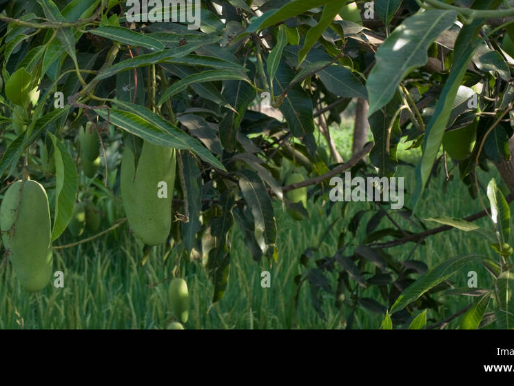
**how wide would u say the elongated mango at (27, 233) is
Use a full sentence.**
To fit around the elongated mango at (27, 233), the fingers should spread 0.058 meters.

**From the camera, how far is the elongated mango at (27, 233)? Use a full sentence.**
Seen from the camera, the elongated mango at (27, 233) lies at a depth of 1.287 meters.

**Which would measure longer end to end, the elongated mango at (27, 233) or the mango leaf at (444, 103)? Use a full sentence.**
Between the elongated mango at (27, 233) and the mango leaf at (444, 103), the physically larger object is the mango leaf.

